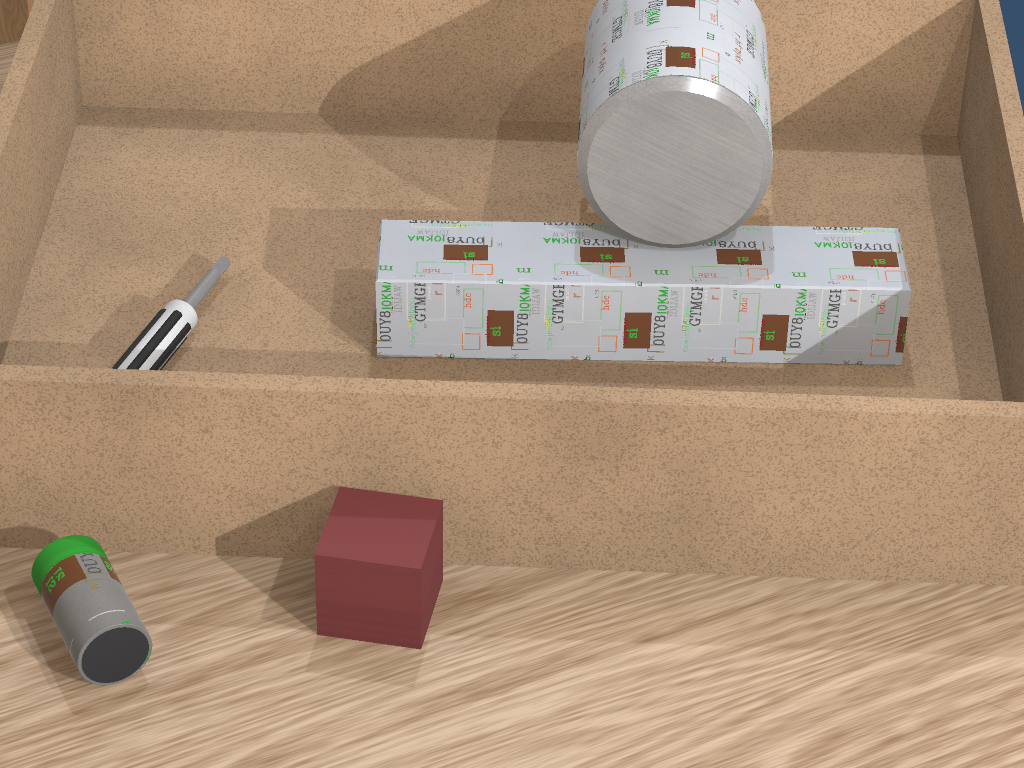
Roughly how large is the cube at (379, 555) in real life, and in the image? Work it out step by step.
Actual size ≈ 5.1 cm
Edge pixels: (368, 641), (388, 493)
Apparent size = √((388 − 368)² + (641 − 493)²) = 149 px
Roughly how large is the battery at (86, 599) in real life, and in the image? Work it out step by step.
Actual size ≈ 5.5 cm
Edge pixels: (57, 540), (126, 678)
Apparent size = √((126 − 57)² + (678 − 540)²) = 154 px
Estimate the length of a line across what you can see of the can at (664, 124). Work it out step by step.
Actual size ≈ 7.2 cm
Edge pixels: (579, 124), (770, 124)
Apparent size = 770 − 579 = 191 px
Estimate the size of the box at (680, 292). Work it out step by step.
Actual size ≈ 20.3 cm
Edge pixels: (376, 288), (910, 296)
Apparent size = √((910 − 376)² + (296 − 288)²) = 534 px
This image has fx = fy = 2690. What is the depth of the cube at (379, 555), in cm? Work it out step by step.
Distance from the camera = focal length × actual size ÷ apparent size = 2690 × 5.1 ÷ 149 = 92.1 cm
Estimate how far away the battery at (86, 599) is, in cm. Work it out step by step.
Distance from the camera = focal length × actual size ÷ apparent size = 2690 × 5.5 ÷ 154 = 96.1 cm
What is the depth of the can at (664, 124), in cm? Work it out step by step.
Distance from the camera = focal length × actual size ÷ apparent size = 2690 × 7.2 ÷ 191 = 101.4 cm
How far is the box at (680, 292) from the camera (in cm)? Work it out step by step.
Distance from the camera = focal length × actual size ÷ apparent size = 2690 × 20.3 ÷ 534 = 102.3 cm
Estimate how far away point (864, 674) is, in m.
0.907
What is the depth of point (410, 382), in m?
0.908
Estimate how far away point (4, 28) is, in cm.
259.4
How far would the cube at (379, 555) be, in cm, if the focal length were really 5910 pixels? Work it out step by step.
Distance from the camera = focal length × actual size ÷ apparent size = 5910 × 5.1 ÷ 149 = 202.3 cm
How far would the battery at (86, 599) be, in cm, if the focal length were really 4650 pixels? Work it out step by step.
Distance from the camera = focal length × actual size ÷ apparent size = 4650 × 5.5 ÷ 154 = 166.1 cm
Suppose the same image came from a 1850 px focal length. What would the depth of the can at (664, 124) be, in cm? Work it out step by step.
Distance from the camera = focal length × actual size ÷ apparent size = 1850 × 7.2 ÷ 191 = 69.7 cm
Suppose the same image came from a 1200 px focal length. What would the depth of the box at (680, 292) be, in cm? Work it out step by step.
Distance from the camera = focal length × actual size ÷ apparent size = 1200 × 20.3 ÷ 534 = 45.6 cm
